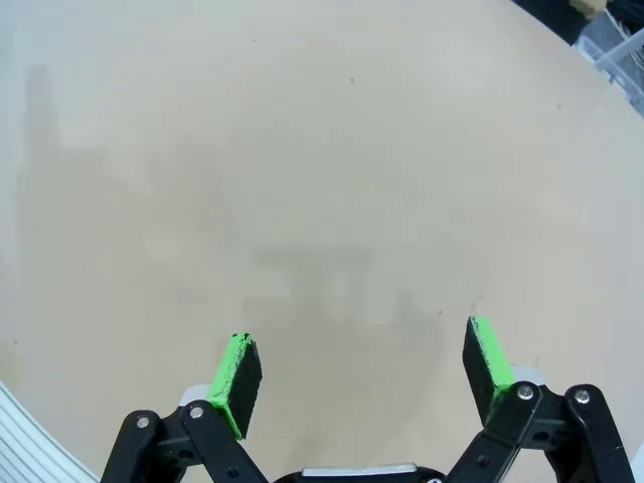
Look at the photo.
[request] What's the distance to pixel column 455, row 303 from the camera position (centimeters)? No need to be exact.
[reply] 25 centimeters
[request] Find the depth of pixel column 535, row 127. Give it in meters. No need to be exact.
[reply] 0.27 meters
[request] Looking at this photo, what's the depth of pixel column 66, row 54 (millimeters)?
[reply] 295 millimeters
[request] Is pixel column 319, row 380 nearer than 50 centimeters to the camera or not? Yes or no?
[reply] Yes
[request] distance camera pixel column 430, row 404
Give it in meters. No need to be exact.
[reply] 0.23 meters
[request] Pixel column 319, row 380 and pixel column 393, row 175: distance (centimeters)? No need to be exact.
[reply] 16 centimeters
